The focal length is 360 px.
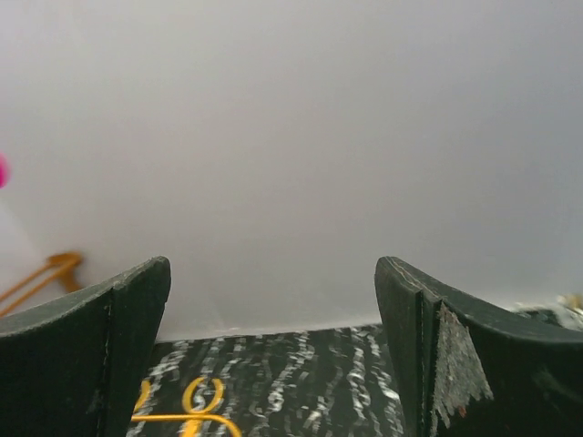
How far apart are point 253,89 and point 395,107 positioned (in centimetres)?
24.7

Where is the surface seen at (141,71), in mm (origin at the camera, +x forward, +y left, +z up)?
(643, 272, 272)

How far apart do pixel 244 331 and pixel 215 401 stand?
194 millimetres

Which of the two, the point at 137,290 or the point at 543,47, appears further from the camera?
the point at 543,47

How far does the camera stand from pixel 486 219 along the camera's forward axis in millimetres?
662

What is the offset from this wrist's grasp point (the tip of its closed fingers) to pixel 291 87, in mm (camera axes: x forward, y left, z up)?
(466, -6, 248)

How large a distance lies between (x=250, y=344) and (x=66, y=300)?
795mm

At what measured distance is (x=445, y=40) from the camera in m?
0.54

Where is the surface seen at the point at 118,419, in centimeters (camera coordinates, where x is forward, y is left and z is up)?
(10.2, 5.0, -5.7)

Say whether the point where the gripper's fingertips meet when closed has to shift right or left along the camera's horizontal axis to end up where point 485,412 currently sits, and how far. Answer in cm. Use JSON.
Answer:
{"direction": "right", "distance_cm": 4.8}

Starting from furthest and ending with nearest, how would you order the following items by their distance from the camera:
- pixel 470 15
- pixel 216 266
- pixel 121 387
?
1. pixel 216 266
2. pixel 470 15
3. pixel 121 387

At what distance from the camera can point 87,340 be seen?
0.09 m

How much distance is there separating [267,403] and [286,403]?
0.04 m

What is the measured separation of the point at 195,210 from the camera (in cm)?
76.9

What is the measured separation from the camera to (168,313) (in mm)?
923

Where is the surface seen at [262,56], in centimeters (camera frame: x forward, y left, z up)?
(59.7, 4.9, 27.6)

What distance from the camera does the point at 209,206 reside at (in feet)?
2.49

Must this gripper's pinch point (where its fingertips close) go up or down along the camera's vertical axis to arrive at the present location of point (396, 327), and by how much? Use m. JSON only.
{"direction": "down", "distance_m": 0.020}

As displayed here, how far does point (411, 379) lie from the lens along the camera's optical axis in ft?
0.36

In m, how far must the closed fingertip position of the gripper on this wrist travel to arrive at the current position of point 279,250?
0.63

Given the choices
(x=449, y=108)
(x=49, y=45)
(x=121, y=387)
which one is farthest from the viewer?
(x=49, y=45)

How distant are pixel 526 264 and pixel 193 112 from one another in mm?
698

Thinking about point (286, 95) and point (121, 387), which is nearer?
point (121, 387)

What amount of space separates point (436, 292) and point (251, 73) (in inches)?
23.34

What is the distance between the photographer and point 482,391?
0.07 meters

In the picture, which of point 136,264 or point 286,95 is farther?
point 136,264

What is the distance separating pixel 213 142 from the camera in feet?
2.26
